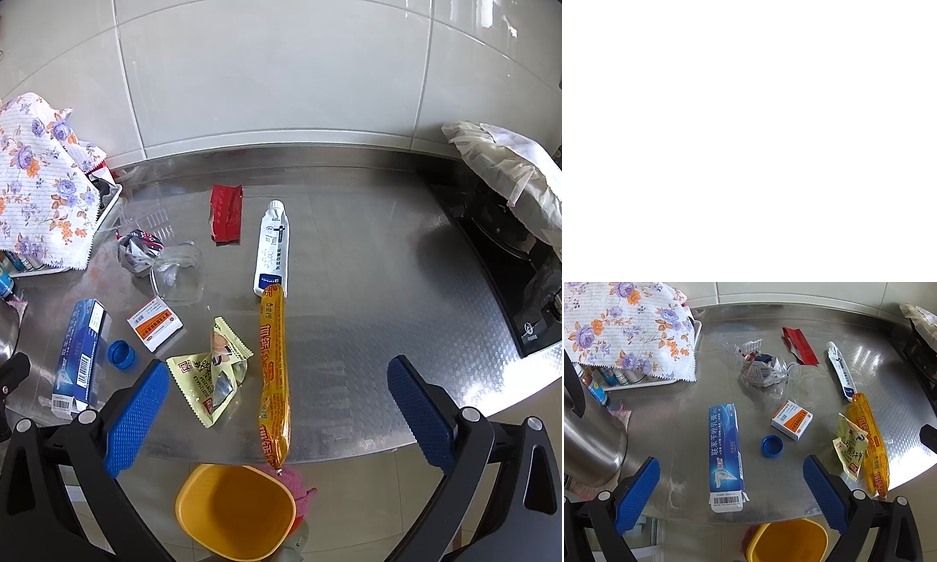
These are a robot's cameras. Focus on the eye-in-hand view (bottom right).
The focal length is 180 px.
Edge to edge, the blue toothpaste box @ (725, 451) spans 4.2 centimeters.
